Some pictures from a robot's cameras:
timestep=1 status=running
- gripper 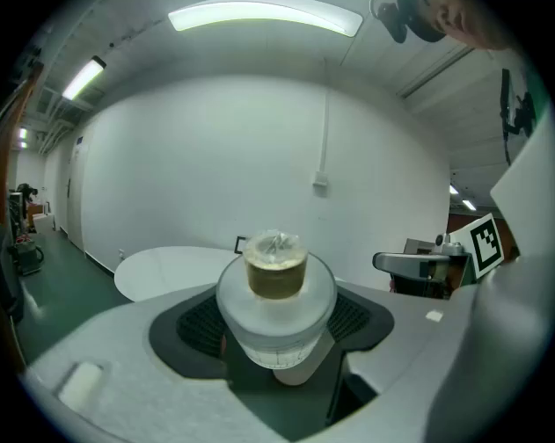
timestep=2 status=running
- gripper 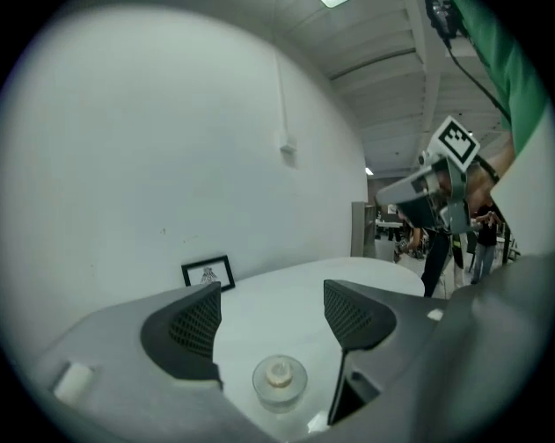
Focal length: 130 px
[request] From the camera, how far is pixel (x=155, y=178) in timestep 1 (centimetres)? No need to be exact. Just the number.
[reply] 80
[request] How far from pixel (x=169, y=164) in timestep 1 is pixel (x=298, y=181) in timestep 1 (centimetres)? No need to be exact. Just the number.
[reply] 99
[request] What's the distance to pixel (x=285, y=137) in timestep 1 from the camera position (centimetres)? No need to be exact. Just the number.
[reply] 83
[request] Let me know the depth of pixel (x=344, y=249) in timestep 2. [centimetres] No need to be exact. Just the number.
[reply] 124
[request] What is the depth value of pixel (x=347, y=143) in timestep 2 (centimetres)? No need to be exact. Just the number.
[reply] 129
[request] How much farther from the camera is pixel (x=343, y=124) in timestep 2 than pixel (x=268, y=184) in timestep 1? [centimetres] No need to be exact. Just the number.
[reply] 42
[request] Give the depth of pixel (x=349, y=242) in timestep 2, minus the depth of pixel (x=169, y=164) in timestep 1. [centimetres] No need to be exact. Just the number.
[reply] 50
